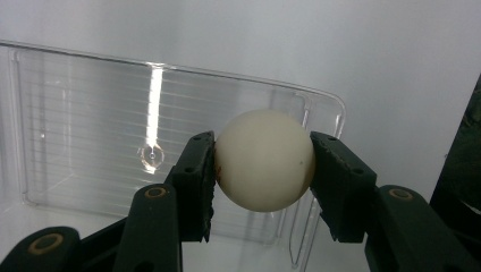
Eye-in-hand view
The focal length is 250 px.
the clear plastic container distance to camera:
23.0 cm
